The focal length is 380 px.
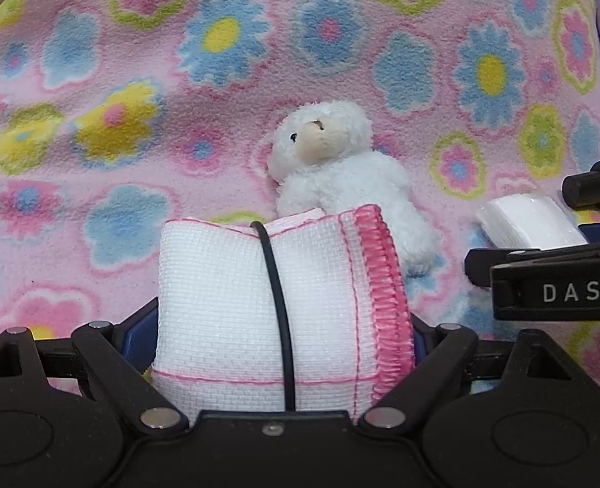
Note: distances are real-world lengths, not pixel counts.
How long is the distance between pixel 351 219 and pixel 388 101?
0.508ft

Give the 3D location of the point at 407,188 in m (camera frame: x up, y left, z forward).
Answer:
(0.029, -0.058, 0.196)

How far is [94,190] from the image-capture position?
0.624 feet

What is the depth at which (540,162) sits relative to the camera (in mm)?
246

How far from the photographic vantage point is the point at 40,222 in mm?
170

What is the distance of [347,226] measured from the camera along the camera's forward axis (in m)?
0.108

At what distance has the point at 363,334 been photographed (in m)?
0.100

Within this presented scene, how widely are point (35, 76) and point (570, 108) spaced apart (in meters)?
0.415

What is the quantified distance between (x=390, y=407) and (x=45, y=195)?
0.664 feet

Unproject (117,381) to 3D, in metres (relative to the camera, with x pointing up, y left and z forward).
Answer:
(-0.029, 0.037, 0.069)

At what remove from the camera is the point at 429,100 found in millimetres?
232

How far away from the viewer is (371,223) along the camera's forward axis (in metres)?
0.106

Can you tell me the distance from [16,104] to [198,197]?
0.153 meters

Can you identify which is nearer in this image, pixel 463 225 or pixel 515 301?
pixel 515 301

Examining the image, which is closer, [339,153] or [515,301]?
[515,301]

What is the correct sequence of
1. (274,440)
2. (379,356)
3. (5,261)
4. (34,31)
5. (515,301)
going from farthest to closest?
1. (34,31)
2. (5,261)
3. (515,301)
4. (379,356)
5. (274,440)

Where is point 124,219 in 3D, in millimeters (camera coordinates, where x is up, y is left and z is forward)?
(12, 92, 184)

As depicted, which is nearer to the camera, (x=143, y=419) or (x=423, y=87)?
(x=143, y=419)

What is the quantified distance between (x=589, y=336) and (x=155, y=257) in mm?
220

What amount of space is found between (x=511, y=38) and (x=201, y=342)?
11.10 inches

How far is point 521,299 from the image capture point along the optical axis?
120mm

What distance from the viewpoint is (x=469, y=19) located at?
0.702ft

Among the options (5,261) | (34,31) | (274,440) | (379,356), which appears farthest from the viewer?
(34,31)
